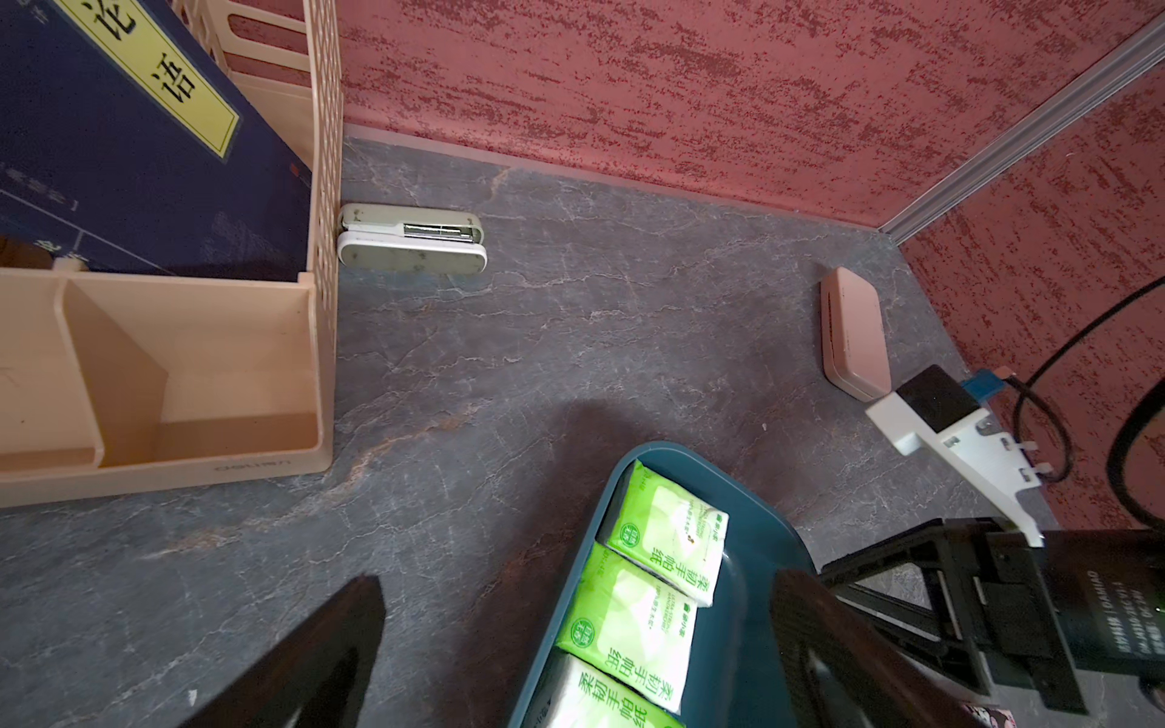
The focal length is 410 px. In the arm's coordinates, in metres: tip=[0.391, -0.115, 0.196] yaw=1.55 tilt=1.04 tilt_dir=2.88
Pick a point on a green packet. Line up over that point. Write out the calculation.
Green packet: at (628, 625)
Going straight down, the gripper lands at: (461, 605)
Gap right in the picture ~ 0.081 m
Gap up in the picture ~ -0.009 m
Picture right, in the arm's axes = (cos(yaw), sin(yaw)) = (cos(1.55), sin(1.55)) = (0.021, 1.000)
Picture up, in the arm's axes = (-sin(yaw), cos(yaw)) = (-1.000, 0.021)
Move = gap right * picture right + gap up * picture up = 0.081 * (0.021, 1.000) + (-0.009) * (-1.000, 0.021) = (0.011, 0.081) m
Goal = tip + move = (0.391, -0.115) + (0.011, 0.081) = (0.402, -0.034) m
Length of the move = sqrt(0.011**2 + 0.081**2) = 0.082 m
Lined up before moving (within 0.02 m)? 0.082 >= 0.02, so no
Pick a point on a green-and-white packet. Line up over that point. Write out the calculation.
Green-and-white packet: at (580, 699)
Going straight down, the gripper lands at: (461, 605)
Gap right in the picture ~ 0.053 m
Gap up in the picture ~ -0.038 m
Picture right, in the arm's axes = (cos(yaw), sin(yaw)) = (cos(1.55), sin(1.55)) = (0.021, 1.000)
Picture up, in the arm's axes = (-sin(yaw), cos(yaw)) = (-1.000, 0.021)
Move = gap right * picture right + gap up * picture up = 0.053 * (0.021, 1.000) + (-0.038) * (-1.000, 0.021) = (0.039, 0.052) m
Goal = tip + move = (0.391, -0.115) + (0.039, 0.052) = (0.430, -0.063) m
Length of the move = sqrt(0.039**2 + 0.052**2) = 0.065 m
Lined up before moving (within 0.02 m)? 0.065 >= 0.02, so no
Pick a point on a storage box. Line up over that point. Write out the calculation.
Storage box: at (167, 380)
Going straight down, the gripper lands at: (461, 605)
Gap right in the picture ~ -0.175 m
Gap up in the picture ~ 0.100 m
Picture right, in the arm's axes = (cos(yaw), sin(yaw)) = (cos(1.55), sin(1.55)) = (0.021, 1.000)
Picture up, in the arm's axes = (-sin(yaw), cos(yaw)) = (-1.000, 0.021)
Move = gap right * picture right + gap up * picture up = -0.175 * (0.021, 1.000) + 0.100 * (-1.000, 0.021) = (-0.104, -0.173) m
Goal = tip + move = (0.391, -0.115) + (-0.104, -0.173) = (0.287, -0.288) m
Length of the move = sqrt((-0.104)**2 + (-0.173)**2) = 0.202 m
Lined up before moving (within 0.02 m)? 0.202 >= 0.02, so no
